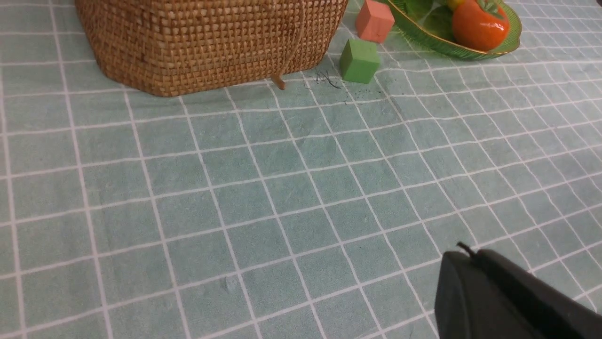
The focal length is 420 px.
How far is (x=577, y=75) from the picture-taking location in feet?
2.486

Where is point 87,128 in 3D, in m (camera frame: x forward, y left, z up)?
(0.374, 0.190, 0.041)

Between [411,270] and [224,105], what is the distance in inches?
9.78

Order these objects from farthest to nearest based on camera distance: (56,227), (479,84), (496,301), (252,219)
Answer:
(479,84)
(252,219)
(56,227)
(496,301)

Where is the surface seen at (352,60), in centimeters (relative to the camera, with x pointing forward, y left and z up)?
(50.0, -5.7, 13.5)

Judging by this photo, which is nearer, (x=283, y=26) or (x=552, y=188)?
(x=283, y=26)

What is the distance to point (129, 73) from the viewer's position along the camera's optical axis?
39.4 centimetres

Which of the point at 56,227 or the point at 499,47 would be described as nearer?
the point at 56,227

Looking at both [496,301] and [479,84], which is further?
[479,84]

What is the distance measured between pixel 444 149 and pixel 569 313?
452 mm

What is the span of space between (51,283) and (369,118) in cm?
36.0

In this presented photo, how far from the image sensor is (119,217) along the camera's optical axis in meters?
0.337

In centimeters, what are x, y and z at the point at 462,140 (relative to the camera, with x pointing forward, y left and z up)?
(54.3, -20.1, 4.4)

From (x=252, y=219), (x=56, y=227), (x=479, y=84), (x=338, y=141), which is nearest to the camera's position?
(x=56, y=227)

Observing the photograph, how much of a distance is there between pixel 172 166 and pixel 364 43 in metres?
0.284

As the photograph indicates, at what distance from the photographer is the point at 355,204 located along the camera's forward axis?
0.423 metres

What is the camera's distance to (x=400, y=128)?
0.517 m

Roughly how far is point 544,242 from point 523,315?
1.485 feet

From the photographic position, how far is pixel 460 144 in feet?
1.760

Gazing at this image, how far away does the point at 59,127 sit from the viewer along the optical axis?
36.5cm

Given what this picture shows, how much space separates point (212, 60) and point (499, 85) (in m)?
0.458

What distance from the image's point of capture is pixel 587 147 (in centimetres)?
62.8

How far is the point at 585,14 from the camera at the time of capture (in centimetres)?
96.3
